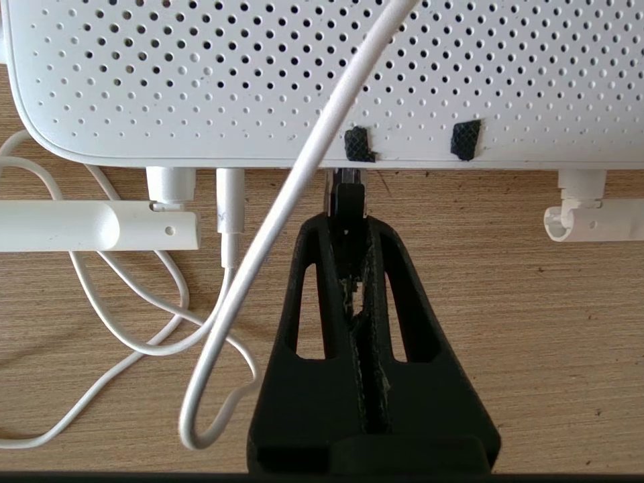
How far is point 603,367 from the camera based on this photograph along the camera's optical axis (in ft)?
0.599

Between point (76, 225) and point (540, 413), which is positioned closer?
point (76, 225)

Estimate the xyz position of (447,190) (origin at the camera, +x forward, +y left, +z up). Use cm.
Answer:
(16.2, -4.6, 1.9)

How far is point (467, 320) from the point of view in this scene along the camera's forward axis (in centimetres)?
16.9

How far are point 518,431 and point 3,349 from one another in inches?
7.77

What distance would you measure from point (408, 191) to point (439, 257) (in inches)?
1.06

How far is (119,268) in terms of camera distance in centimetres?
14.5

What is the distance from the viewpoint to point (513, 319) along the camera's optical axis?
173 mm

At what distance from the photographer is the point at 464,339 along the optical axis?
17.0cm

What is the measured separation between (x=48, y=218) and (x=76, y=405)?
0.073m

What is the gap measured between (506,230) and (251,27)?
0.377ft

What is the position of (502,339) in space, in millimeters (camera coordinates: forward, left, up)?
(173, -71, -39)

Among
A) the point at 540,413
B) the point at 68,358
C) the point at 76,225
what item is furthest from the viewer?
the point at 540,413

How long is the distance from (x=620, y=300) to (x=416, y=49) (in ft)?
0.442

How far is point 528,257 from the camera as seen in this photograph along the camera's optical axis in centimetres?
17.2

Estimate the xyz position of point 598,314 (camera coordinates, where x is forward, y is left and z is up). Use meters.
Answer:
(0.179, -0.112, -0.030)

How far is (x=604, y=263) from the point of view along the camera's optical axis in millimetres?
179

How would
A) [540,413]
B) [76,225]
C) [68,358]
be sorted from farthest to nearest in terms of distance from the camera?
1. [540,413]
2. [68,358]
3. [76,225]

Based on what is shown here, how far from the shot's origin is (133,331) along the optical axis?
5.93 inches

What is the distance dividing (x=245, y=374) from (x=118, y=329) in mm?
48

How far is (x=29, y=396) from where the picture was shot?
0.485 ft

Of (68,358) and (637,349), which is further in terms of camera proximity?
(637,349)

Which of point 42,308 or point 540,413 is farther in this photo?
point 540,413
